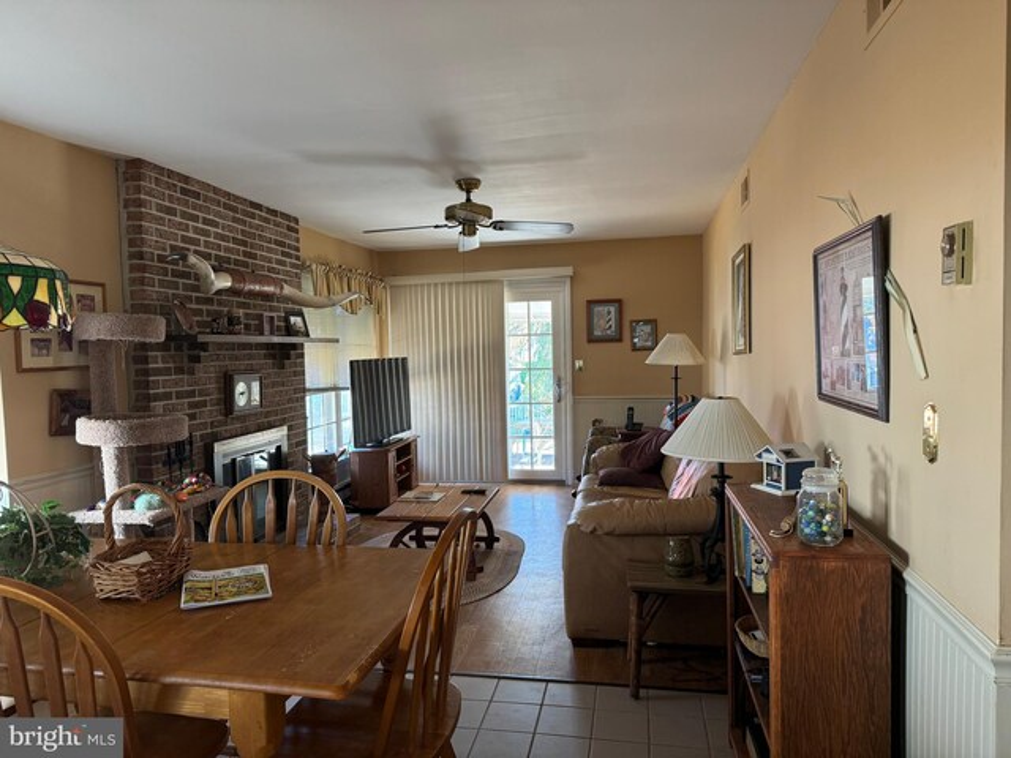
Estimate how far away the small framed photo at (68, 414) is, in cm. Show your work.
Opposite edges: (69, 388), (69, 436)
Actual size ≈ 23.7 cm
Apparent size = 436 − 388 = 48 px
Focal length ≈ 640 px
Distance = focal length × actual size ÷ apparent size = 640 × 23.7 ÷ 48 = 316.0 cm
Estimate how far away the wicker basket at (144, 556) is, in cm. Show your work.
Opposite edges: (139, 483), (139, 601)
Actual size ≈ 31.0 cm
Apparent size = 601 − 483 = 118 px
Distance = focal length × actual size ÷ apparent size = 640 × 31.0 ÷ 118 = 168.1 cm
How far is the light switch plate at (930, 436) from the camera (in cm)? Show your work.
Opposite edges: (930, 402), (930, 464)
Actual size ≈ 13.9 cm
Apparent size = 464 − 402 = 62 px
Distance = focal length × actual size ÷ apparent size = 640 × 13.9 ÷ 62 = 143.5 cm
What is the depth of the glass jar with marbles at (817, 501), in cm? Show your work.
Opposite edges: (818, 467), (821, 546)
Actual size ≈ 19.7 cm
Apparent size = √((821 − 818)² + (546 − 467)²) = 79 px
Distance = focal length × actual size ÷ apparent size = 640 × 19.7 ÷ 79 = 159.6 cm
